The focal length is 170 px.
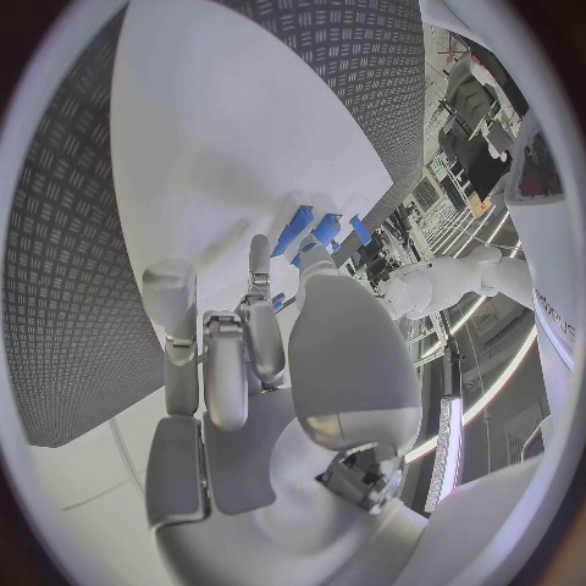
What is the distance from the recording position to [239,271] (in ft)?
0.534

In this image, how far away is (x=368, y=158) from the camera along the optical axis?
142mm

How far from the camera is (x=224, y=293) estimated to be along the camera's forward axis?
6.88 inches

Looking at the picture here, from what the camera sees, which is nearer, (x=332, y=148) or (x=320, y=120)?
(x=320, y=120)

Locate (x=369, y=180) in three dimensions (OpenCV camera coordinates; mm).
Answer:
(110, -122, 187)

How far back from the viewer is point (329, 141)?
0.317ft

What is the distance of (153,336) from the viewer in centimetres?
14.1

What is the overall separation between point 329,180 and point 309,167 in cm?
3.6

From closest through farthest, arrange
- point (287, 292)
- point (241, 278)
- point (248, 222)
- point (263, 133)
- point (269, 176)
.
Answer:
point (263, 133), point (269, 176), point (248, 222), point (241, 278), point (287, 292)

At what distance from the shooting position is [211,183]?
2.84 inches

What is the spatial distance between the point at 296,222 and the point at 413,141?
0.238 m

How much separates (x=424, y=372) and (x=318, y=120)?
9.033 ft

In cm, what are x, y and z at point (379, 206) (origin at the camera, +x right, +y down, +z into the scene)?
(22.1, -16.6, 34.3)

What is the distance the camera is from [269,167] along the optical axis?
0.287 feet

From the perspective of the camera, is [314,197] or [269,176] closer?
[269,176]

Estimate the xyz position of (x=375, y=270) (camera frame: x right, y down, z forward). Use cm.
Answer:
(97.8, -19.3, 168.1)

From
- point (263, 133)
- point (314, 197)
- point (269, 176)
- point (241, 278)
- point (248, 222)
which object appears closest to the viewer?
point (263, 133)

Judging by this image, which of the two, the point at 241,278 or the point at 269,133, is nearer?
the point at 269,133

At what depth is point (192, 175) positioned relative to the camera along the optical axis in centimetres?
6.1

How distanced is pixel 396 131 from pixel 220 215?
20.1 cm

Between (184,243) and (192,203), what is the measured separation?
2.5cm

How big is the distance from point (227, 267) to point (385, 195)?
1.138ft

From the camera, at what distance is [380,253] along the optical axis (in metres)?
1.615
